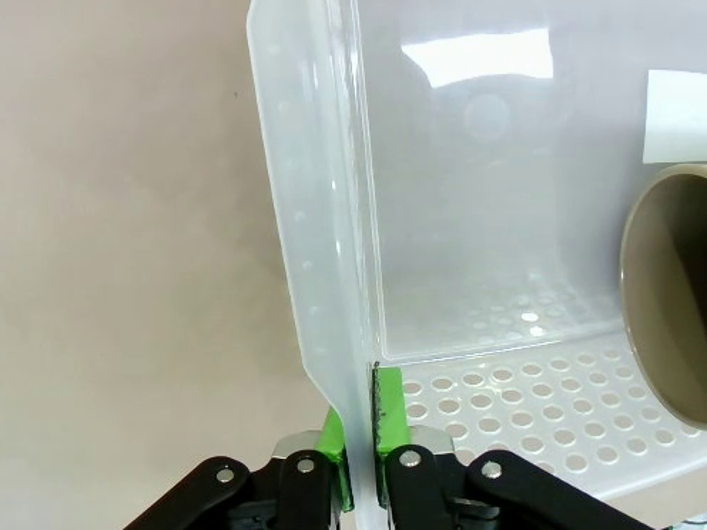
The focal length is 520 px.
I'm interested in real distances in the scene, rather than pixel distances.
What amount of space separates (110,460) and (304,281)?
0.664 ft

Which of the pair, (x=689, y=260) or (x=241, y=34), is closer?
(x=241, y=34)

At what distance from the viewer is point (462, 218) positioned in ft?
0.58

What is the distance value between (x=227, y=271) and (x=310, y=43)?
0.11m

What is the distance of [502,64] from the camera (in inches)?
6.02

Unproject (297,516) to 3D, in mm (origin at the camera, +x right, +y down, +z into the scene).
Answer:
(-10, 45, 84)

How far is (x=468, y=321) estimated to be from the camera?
197 millimetres

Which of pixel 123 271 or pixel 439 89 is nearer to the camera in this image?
pixel 439 89

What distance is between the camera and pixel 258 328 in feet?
0.64

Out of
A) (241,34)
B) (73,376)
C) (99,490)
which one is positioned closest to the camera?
(241,34)

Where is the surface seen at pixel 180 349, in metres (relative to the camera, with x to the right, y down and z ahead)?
(-0.070, 0.035, 0.200)

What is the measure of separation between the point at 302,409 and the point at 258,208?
94 mm

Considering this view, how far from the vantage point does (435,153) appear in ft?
0.55

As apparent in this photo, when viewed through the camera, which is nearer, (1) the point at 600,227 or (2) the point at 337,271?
(2) the point at 337,271

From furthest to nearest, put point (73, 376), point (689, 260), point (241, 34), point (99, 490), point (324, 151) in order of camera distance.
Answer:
point (99, 490)
point (73, 376)
point (689, 260)
point (241, 34)
point (324, 151)

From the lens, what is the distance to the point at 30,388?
0.21 metres

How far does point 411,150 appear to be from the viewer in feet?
0.54

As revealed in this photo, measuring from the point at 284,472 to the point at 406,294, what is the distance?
0.10m

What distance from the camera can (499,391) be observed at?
19.2 cm

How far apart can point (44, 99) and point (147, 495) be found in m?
0.21

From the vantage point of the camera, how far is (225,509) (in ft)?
0.30

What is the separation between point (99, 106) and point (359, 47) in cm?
8.8

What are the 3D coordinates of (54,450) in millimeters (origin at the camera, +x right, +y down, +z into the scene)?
(-158, 101, 230)
